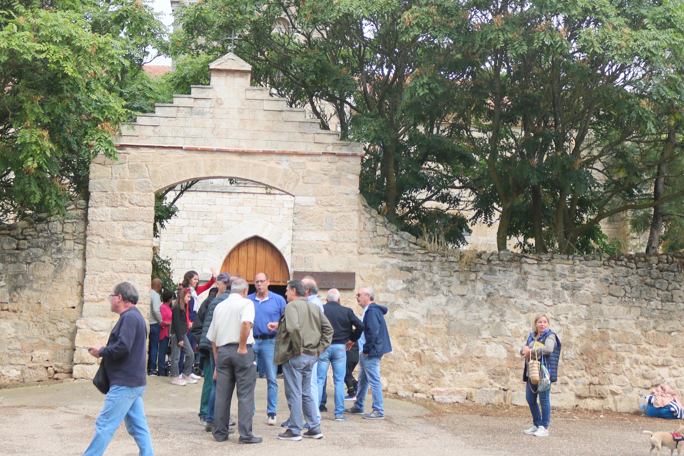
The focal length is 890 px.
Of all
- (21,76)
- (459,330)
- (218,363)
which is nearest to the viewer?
(218,363)

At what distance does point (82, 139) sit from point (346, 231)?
3954mm

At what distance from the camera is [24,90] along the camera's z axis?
11699 mm

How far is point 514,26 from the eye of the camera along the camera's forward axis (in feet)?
40.5

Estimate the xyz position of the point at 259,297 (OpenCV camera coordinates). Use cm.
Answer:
(-86, 73, 958)

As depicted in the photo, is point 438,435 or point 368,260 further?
point 368,260

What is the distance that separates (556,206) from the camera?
1523 cm

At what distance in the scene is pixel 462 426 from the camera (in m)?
11.1

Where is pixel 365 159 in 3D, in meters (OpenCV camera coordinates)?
(0.41, -1.17, 15.29)

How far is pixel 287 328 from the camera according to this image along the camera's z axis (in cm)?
906

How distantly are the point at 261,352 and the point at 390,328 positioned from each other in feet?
13.8

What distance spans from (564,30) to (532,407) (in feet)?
17.3

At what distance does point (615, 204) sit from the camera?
1681 cm

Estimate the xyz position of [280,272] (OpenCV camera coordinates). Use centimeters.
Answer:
(-153, 112, 2290)

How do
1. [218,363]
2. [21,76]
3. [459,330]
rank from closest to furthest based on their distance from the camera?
[218,363]
[21,76]
[459,330]

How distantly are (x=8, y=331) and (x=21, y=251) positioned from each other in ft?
3.72

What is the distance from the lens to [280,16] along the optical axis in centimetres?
1487

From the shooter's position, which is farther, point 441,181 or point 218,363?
point 441,181

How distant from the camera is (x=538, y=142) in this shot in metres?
14.1

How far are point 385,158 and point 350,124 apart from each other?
0.91 m

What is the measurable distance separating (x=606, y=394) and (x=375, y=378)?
16.4ft

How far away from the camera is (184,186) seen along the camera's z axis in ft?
62.2

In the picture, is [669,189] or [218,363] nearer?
[218,363]
